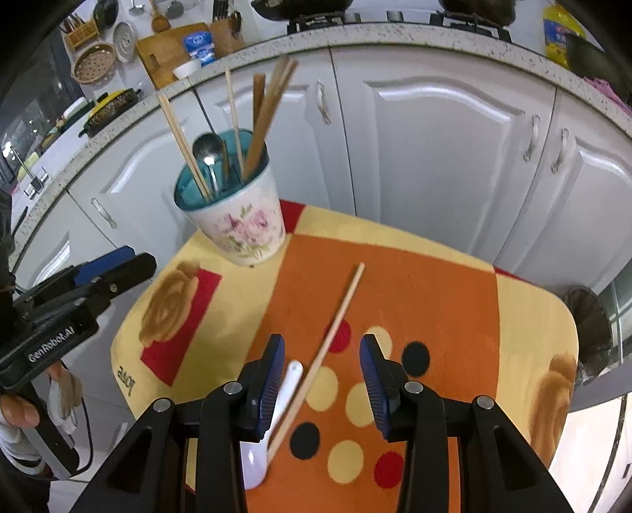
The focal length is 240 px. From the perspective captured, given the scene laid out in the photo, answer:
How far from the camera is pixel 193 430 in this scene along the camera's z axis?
63 mm

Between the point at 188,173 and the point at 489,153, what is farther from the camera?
the point at 489,153

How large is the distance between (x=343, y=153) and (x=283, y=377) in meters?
0.53

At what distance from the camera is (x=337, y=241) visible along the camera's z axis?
0.990 ft

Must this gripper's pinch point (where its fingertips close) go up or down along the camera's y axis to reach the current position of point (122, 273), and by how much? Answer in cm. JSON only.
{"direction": "up", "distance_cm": 4.0}

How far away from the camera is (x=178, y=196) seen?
23.7cm

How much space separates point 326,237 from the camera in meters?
0.31

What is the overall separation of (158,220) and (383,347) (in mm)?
687

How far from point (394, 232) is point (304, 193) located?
1.679ft

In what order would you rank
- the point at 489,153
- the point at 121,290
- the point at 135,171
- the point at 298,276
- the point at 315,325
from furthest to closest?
the point at 135,171 > the point at 489,153 > the point at 298,276 > the point at 315,325 > the point at 121,290

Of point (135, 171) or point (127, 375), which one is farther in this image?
point (135, 171)

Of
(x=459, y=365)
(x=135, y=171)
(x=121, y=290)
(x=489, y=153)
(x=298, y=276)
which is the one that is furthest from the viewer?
(x=135, y=171)

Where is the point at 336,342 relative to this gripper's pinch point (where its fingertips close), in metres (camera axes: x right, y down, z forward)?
(0.017, 0.024, 0.101)

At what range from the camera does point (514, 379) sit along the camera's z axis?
0.540ft

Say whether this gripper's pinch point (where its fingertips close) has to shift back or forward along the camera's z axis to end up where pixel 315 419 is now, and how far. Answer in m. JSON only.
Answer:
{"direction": "forward", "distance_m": 0.063}

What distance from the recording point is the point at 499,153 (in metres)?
0.34

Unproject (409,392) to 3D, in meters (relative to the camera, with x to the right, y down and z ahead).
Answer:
(0.033, 0.041, 0.077)

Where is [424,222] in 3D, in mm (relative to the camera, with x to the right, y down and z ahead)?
(290, -156, 607)

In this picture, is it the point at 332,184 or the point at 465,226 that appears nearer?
the point at 465,226

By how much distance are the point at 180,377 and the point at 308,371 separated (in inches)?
6.20

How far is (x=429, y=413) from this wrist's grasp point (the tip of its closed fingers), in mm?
74

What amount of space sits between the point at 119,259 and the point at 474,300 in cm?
33.8

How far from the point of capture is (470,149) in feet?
1.22

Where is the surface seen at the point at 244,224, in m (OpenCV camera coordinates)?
(-0.078, -0.058, 0.244)

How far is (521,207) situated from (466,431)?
578mm

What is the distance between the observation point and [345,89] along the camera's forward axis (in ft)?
1.28

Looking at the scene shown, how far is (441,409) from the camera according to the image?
0.217 feet
